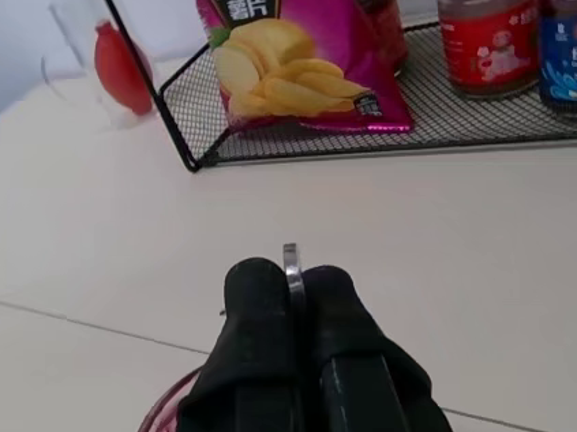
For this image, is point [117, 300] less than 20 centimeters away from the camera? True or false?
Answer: false
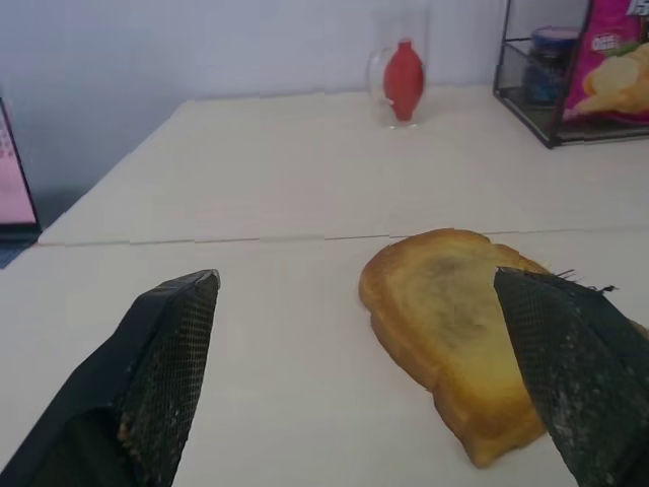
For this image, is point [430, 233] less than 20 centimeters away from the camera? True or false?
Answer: false
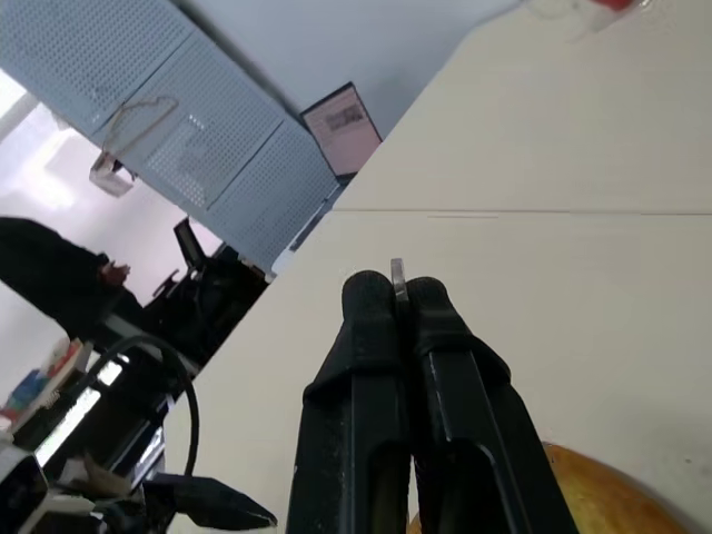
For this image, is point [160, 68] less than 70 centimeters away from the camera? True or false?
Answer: false
